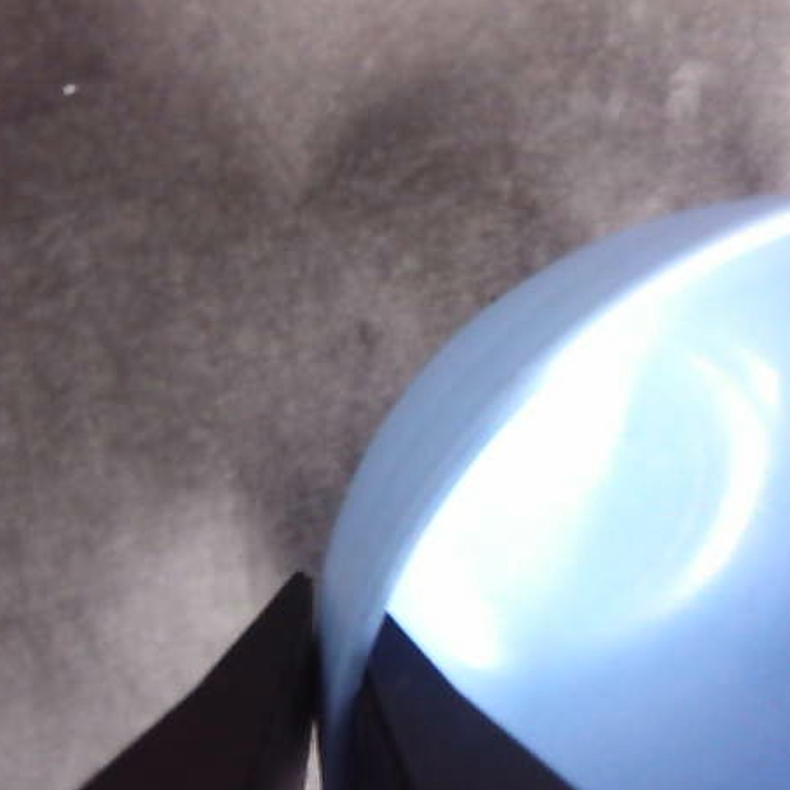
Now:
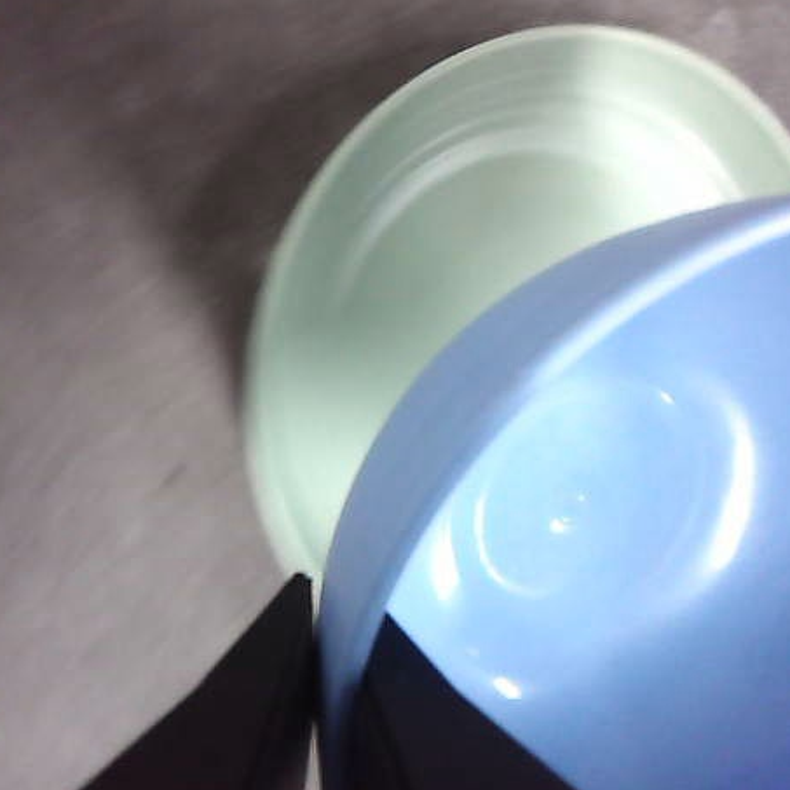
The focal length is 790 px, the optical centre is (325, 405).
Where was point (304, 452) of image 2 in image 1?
out of view
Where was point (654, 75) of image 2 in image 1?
out of view
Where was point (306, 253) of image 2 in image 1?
out of view
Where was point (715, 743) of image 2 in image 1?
out of view
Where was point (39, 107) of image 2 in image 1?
out of view
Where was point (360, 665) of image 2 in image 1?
on the gripper
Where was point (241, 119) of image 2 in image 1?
out of view
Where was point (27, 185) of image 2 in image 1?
out of view
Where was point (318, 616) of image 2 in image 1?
on the gripper
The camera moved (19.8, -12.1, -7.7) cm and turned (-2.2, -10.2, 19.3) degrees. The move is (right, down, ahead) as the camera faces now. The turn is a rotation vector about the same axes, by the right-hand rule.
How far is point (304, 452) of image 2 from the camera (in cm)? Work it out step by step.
Match in image 1: out of view, so can't triangulate
Depth by eye ~ 24.0 cm
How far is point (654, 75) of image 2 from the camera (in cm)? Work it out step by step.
Match in image 1: out of view, so can't triangulate
Depth by eye ~ 23.7 cm
